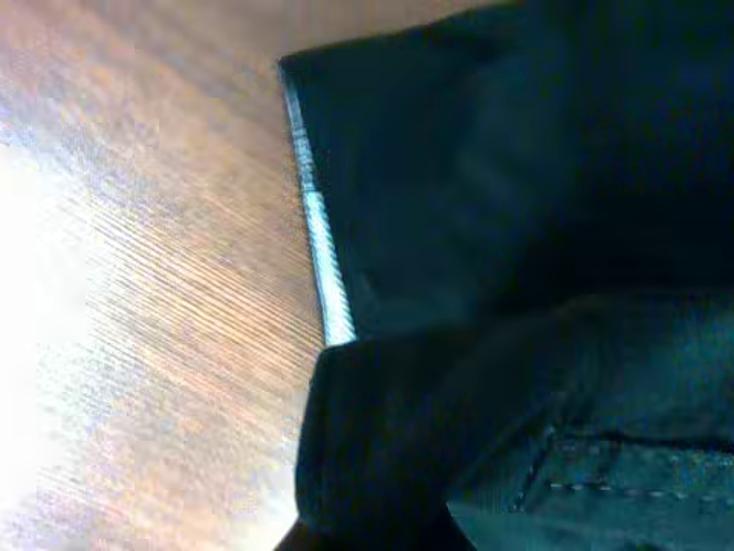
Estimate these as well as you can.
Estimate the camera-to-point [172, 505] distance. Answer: 23.4 cm.
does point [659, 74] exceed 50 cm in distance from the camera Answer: No.
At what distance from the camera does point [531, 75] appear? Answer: 19.8 cm.
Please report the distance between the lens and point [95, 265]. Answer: 21.1 cm.
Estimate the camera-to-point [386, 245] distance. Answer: 21.1 cm.
